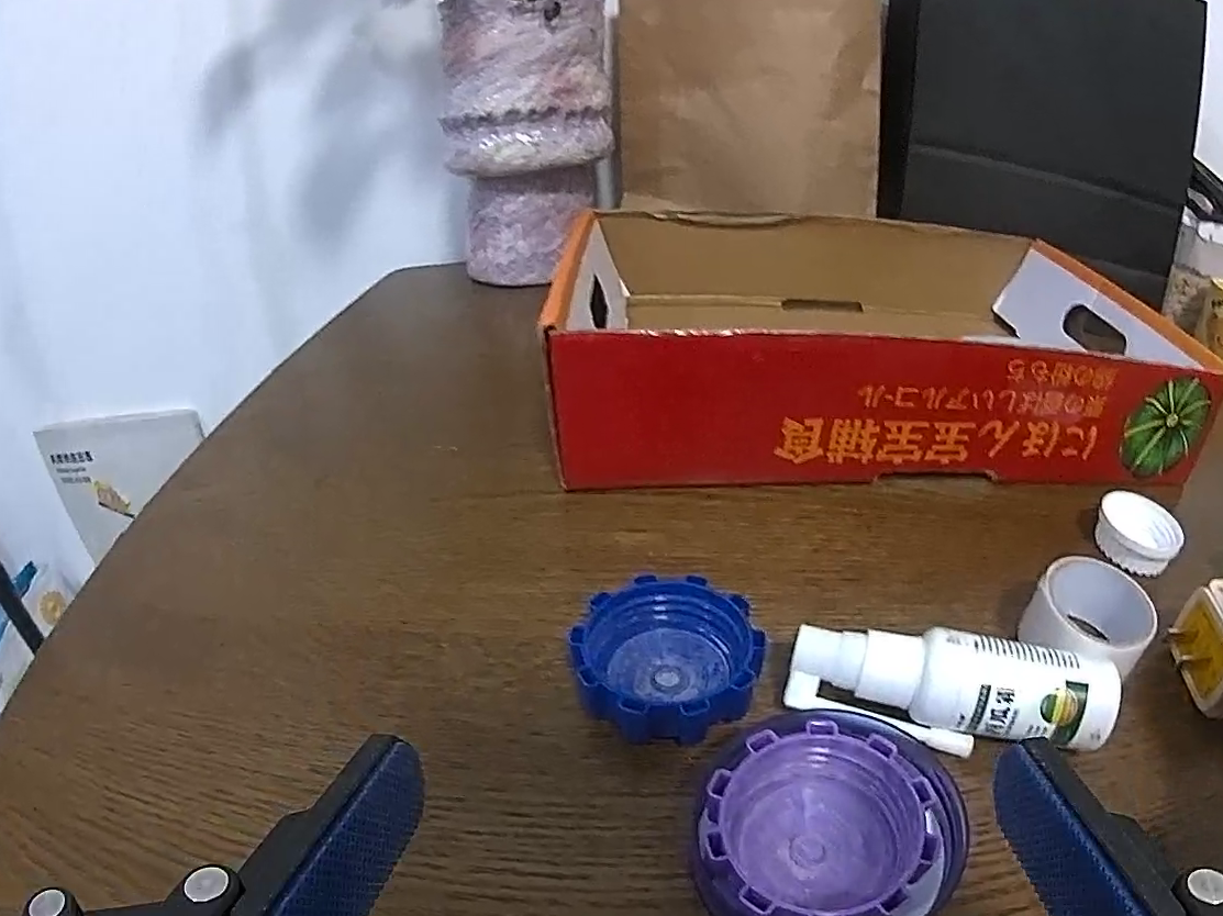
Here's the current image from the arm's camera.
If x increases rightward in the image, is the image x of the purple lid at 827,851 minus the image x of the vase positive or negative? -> Positive.
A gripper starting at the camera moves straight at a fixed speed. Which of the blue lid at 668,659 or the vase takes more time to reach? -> The vase.
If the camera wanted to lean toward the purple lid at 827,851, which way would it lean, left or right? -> Right.
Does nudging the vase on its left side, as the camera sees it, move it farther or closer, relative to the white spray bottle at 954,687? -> Closer.
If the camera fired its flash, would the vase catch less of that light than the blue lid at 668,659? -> Yes.
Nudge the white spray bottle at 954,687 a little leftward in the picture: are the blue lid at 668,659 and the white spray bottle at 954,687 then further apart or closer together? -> Closer together.
